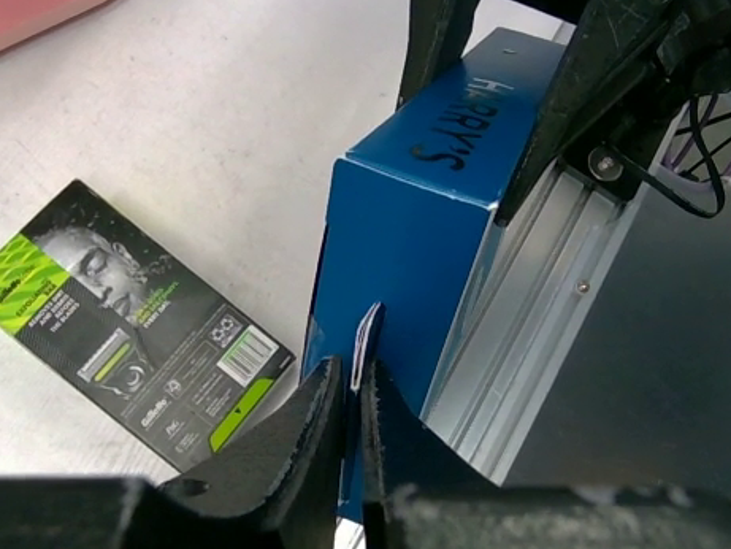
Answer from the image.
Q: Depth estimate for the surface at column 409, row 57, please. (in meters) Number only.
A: 0.186
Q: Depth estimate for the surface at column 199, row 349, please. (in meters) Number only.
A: 0.378
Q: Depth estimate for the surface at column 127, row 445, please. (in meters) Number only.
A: 0.410
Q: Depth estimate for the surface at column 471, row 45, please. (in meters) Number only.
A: 0.523
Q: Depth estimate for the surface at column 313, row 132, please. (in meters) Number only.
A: 0.485
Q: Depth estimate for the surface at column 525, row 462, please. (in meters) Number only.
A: 0.444
